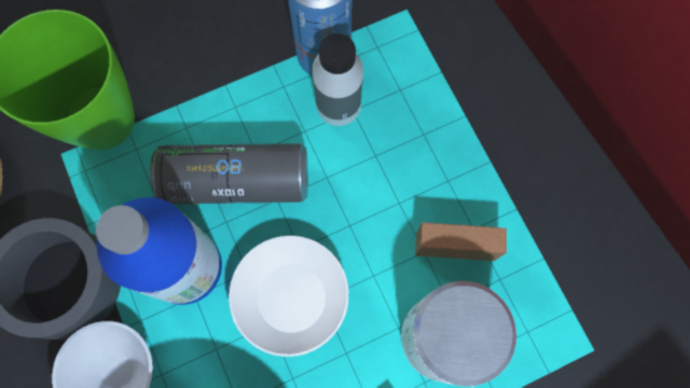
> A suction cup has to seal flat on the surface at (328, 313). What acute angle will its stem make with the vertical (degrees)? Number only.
54
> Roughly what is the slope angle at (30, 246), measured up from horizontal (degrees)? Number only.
90
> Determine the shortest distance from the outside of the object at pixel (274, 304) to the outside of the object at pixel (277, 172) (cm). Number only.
3.2
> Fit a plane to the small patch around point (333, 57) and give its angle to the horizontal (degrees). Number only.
0
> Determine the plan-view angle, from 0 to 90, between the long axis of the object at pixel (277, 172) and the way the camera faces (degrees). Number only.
89
